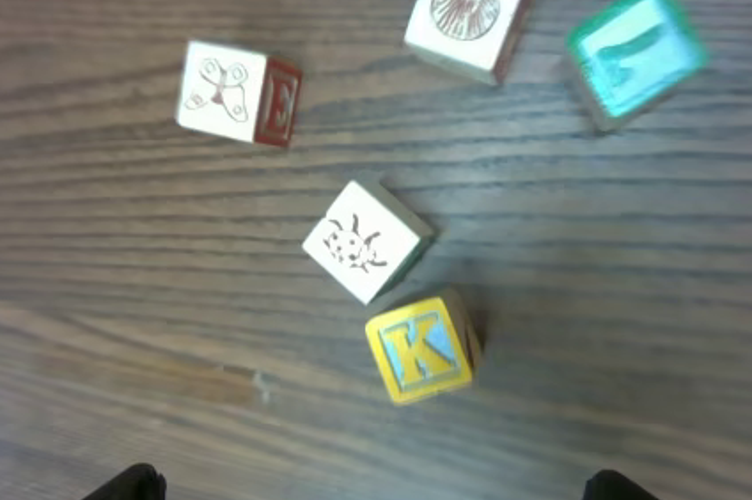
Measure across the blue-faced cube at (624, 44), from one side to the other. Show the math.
Physical size ≈ 2.9 cm
Edge pixels: (603, 12), (659, 96)
Size in the image = sqrt((659 - 603)^2 + (96 - 12)^2) = 101 px
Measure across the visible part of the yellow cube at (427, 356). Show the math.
Physical size ≈ 3.1 cm
Edge pixels: (410, 303), (440, 393)
Size in the image = sqrt((440 - 410)^2 + (393 - 303)^2) = 95 px
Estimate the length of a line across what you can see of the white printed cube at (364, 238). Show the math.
Physical size ≈ 3.3 cm
Edge pixels: (329, 209), (404, 271)
Size in the image = sqrt((404 - 329)^2 + (271 - 209)^2) = 97 px
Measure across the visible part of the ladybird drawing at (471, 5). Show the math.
Physical size ≈ 2.0 cm
Edge pixels: (431, 5), (499, 5)
Size in the image = 499 - 431 = 68 px
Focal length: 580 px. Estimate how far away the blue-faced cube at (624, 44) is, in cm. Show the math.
Depth = focal length * physical size / size in the image = 580 * 2.9 / 101 = 16.7 cm
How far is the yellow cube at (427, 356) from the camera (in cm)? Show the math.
Depth = focal length * physical size / size in the image = 580 * 3.1 / 95 = 18.9 cm
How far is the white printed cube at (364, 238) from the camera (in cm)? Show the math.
Depth = focal length * physical size / size in the image = 580 * 3.3 / 97 = 19.7 cm
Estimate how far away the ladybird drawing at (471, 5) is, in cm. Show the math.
Depth = focal length * physical size / size in the image = 580 * 2.0 / 68 = 17.1 cm
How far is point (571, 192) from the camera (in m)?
0.200
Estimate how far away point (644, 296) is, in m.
0.198
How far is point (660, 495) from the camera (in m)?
0.206
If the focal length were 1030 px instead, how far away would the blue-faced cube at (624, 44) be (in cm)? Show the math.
Depth = focal length * physical size / size in the image = 1030 * 2.9 / 101 = 29.6 cm
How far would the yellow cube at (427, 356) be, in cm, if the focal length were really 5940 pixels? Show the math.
Depth = focal length * physical size / size in the image = 5940 * 3.1 / 95 = 193.8 cm
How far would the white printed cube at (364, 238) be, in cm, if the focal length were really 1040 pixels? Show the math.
Depth = focal length * physical size / size in the image = 1040 * 3.3 / 97 = 35.4 cm
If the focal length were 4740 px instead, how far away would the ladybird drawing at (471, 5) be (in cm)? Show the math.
Depth = focal length * physical size / size in the image = 4740 * 2.0 / 68 = 139.4 cm
